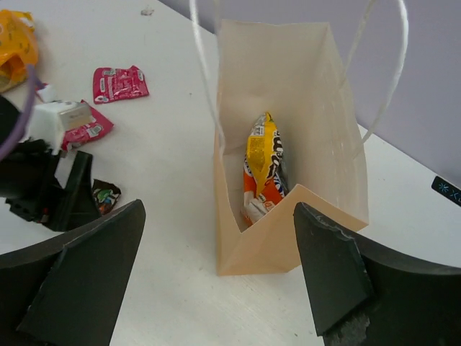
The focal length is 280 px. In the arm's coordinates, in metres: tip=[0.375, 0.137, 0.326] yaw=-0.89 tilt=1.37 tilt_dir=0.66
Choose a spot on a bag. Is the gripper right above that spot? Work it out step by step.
Bag: at (281, 70)
Spot straight below the gripper: (208, 284)
Gap right in the picture ≈ 0.073 m
Gap up in the picture ≈ 0.209 m
Picture right, in the arm's axes = (cos(yaw), sin(yaw)) = (cos(-0.89), sin(-0.89)) = (0.629, -0.777)
Picture up, in the arm's axes = (-sin(yaw), cos(yaw)) = (0.777, 0.629)
Move = gap right × picture right + gap up × picture up = 0.073 × (0.629, -0.777) + 0.209 × (0.777, 0.629) = (0.208, 0.075) m
Target = tip + move = (0.375, 0.137) + (0.208, 0.075) = (0.583, 0.212) m
Distance to move = √(0.208² + 0.075²) = 0.221 m
Lined up (within 0.02 m)? 0.221 ≥ 0.02, so no
